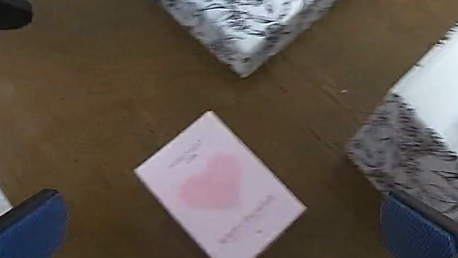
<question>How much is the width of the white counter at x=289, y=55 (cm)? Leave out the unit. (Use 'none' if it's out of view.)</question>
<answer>none</answer>
